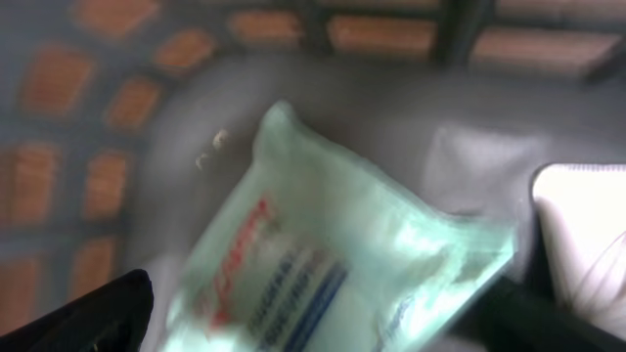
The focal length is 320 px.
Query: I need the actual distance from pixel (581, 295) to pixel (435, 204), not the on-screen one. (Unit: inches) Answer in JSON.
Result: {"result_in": 1.6}
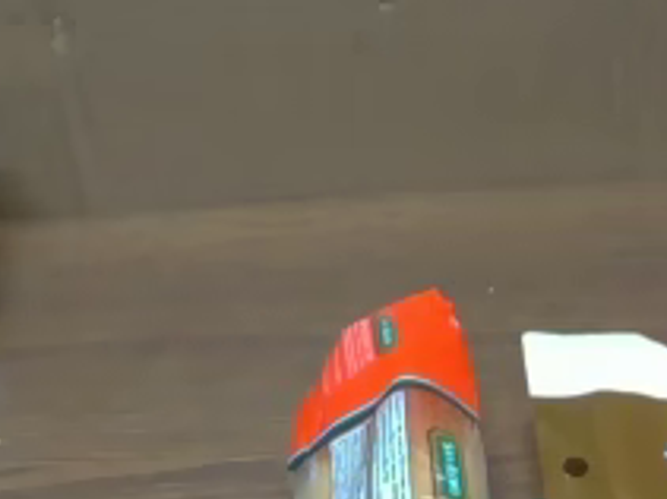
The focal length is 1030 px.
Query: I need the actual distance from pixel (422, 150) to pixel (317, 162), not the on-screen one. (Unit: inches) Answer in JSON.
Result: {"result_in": 2.5}
